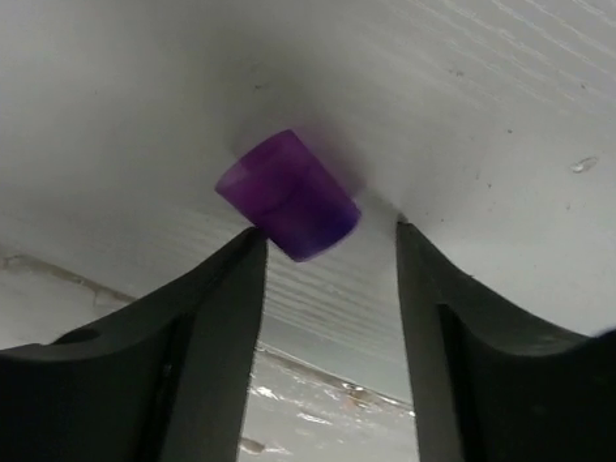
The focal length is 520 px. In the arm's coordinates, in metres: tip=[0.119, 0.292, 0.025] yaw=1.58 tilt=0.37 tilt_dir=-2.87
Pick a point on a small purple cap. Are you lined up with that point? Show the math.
Small purple cap: pixel (289, 195)
Where the gripper would land: (330, 236)
Gap right in the picture ≈ -0.009 m
Gap up in the picture ≈ 0.019 m
Picture right, in the arm's axes = (cos(yaw), sin(yaw)) = (cos(1.58), sin(1.58)) = (-0.009, 1.000)
Picture up, in the arm's axes = (-sin(yaw), cos(yaw)) = (-1.000, -0.009)
Move = gap right * picture right + gap up * picture up = -0.009 * (-0.009, 1.000) + 0.019 * (-1.000, -0.009) = (-0.019, -0.009) m
New position = tip + move = (0.119, 0.292) + (-0.019, -0.009) = (0.100, 0.283) m
Distance to move = sqrt((-0.019)^2 + (-0.009)^2) = 0.021 m
Lined up (within 0.02 m)? 0.021 >= 0.02, so no
